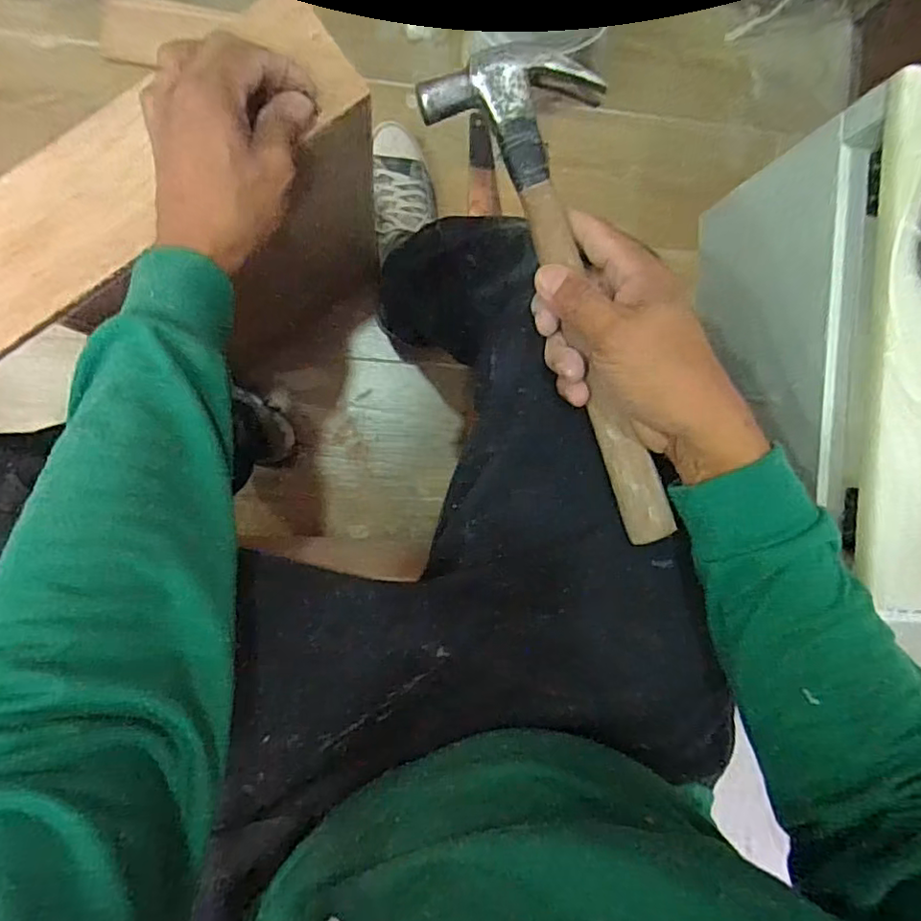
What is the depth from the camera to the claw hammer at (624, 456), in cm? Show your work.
Edge pixels: (446, 75), (671, 536)
Real size across the view ≈ 32.5 cm
Apparent size = √((671 − 446)² + (536 − 75)²) = 513 px
Focal length ≈ 600 px
Depth = focal length × real size ÷ apparent size = 600 × 32.5 ÷ 513 = 38.0 cm
